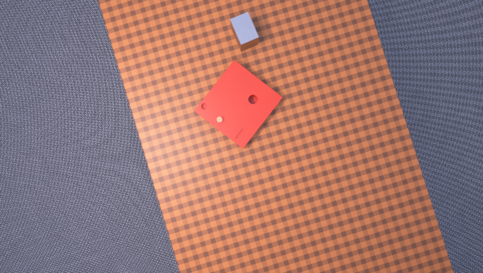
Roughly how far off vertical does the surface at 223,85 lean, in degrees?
90°
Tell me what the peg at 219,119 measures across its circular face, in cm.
1.6 cm
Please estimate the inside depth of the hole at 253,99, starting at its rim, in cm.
2.1 cm
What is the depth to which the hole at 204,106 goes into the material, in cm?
0.7 cm
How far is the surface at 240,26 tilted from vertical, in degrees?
90°
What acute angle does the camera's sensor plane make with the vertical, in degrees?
89°
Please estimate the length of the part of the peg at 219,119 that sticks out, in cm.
0.7 cm
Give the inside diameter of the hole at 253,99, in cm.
2.7 cm
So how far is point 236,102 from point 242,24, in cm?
21.5 cm
